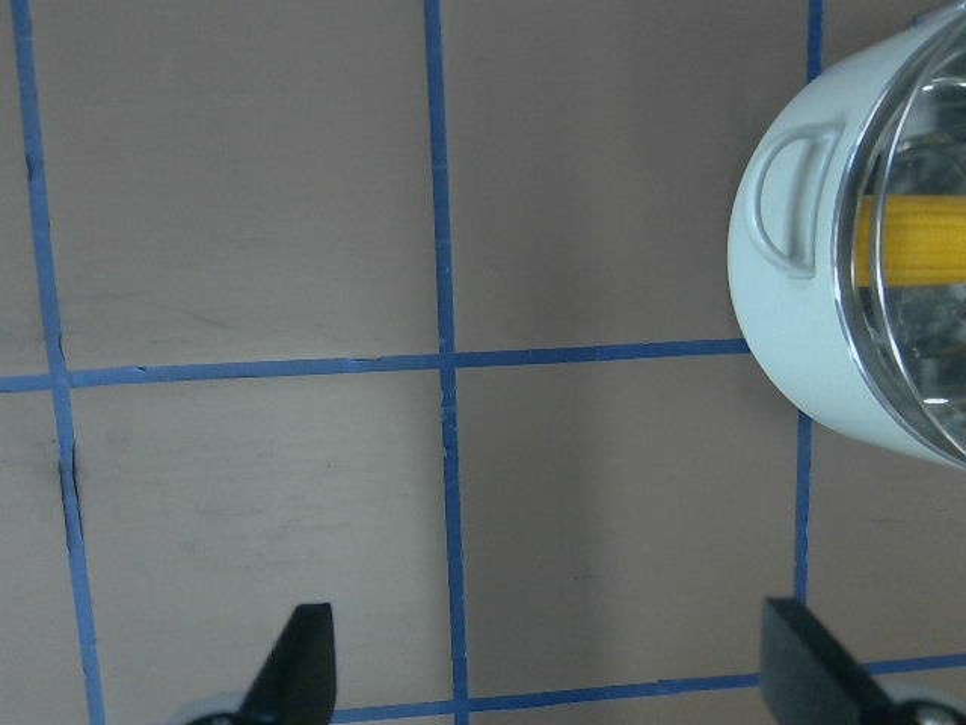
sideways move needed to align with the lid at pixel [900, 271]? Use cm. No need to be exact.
Right: 21 cm.
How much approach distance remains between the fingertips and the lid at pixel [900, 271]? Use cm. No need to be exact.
22 cm.
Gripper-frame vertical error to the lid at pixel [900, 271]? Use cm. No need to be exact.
Up: 8 cm.
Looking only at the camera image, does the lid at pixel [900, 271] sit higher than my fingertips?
Yes.
